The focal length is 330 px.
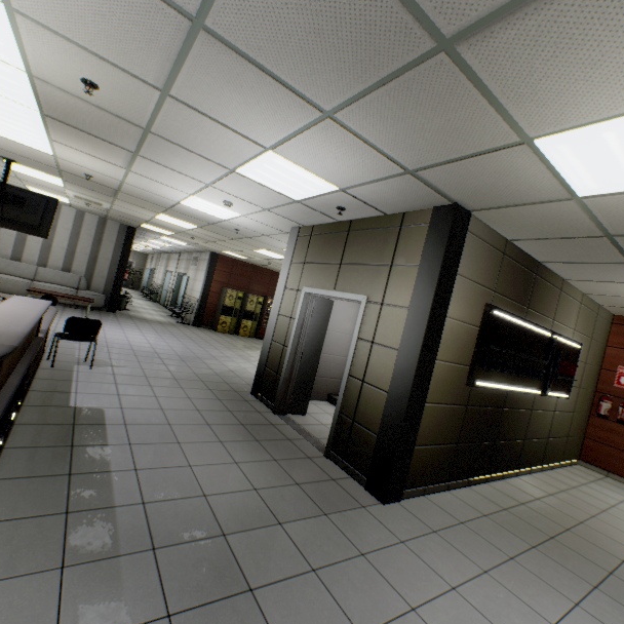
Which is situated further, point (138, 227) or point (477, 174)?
point (138, 227)

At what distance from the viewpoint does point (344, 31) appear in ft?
5.71

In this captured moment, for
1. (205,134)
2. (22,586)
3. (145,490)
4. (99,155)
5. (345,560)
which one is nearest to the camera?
(22,586)

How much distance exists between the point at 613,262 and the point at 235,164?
478 centimetres

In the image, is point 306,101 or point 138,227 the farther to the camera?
point 138,227

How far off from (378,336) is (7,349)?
336 cm

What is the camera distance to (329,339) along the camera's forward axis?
695 centimetres

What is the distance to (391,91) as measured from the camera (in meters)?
2.10

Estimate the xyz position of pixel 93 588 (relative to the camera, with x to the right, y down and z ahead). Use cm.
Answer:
(-123, 155, 184)

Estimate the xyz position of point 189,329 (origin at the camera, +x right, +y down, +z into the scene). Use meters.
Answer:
(-4.74, 0.70, 12.61)

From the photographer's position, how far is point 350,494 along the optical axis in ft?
11.6

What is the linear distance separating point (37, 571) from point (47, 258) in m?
12.1

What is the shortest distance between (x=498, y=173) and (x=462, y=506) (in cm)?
364

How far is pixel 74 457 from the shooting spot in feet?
9.76

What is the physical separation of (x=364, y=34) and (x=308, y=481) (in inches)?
150

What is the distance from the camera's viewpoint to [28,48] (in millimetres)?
2574

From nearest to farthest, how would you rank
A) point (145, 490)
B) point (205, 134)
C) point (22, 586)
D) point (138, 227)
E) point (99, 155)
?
1. point (22, 586)
2. point (145, 490)
3. point (205, 134)
4. point (99, 155)
5. point (138, 227)

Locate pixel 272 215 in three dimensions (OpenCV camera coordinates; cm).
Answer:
(-70, -170, 576)

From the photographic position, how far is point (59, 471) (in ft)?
8.96

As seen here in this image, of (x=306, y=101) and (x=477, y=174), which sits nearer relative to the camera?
(x=306, y=101)

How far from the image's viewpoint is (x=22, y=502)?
2.31 m

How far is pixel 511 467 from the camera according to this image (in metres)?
5.27

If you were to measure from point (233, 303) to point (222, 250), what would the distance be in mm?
2367
